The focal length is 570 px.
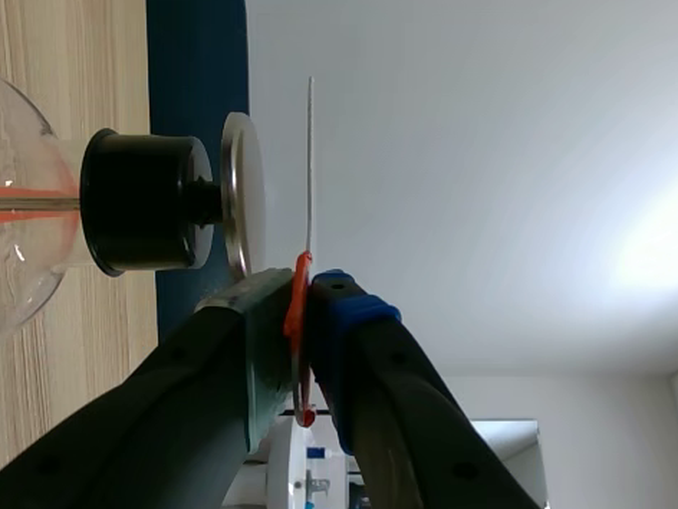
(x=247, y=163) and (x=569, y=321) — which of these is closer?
(x=247, y=163)

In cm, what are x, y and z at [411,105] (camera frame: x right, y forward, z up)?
(15.2, 118.0, 31.0)

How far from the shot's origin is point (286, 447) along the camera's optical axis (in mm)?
2150

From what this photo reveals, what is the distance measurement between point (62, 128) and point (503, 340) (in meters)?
2.08

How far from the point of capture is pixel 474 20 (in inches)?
39.59

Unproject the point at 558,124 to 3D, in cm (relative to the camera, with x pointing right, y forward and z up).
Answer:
(47.8, 121.5, 28.3)

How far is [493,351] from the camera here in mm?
2324

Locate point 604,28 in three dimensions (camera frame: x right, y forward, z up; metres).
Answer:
(0.481, 1.009, 0.411)

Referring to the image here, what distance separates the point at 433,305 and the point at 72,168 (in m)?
1.89

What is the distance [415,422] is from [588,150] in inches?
53.39

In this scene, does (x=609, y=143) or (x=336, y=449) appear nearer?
(x=609, y=143)

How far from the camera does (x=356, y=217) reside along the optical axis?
4.999 ft

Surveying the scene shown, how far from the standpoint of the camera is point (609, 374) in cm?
254.5

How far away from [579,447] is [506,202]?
5.025ft

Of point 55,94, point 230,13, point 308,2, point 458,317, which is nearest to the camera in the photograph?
point 55,94

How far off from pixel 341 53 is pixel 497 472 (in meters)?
1.09

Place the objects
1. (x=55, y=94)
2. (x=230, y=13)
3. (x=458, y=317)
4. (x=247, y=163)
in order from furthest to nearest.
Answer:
1. (x=458, y=317)
2. (x=230, y=13)
3. (x=55, y=94)
4. (x=247, y=163)

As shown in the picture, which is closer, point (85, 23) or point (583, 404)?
point (85, 23)

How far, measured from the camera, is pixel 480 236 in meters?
1.59

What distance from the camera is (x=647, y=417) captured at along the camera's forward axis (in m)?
2.47

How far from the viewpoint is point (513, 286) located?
184.5 cm

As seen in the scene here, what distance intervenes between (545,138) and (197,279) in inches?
37.46

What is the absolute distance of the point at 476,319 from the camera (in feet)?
6.76
